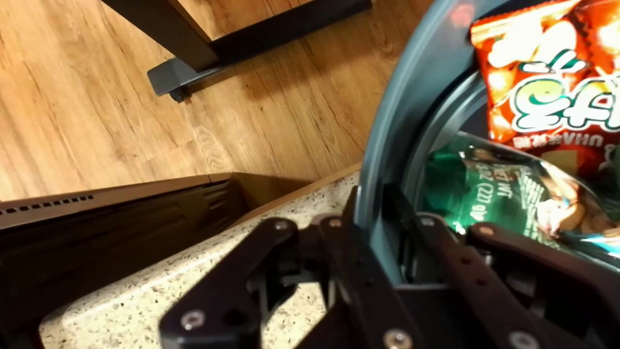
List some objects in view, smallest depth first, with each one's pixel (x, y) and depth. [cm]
- green snack bag: [471, 180]; 16.1 cm
- dark brown cabinet: [55, 251]; 30.8 cm
- black metal furniture leg: [197, 57]; 90.6 cm

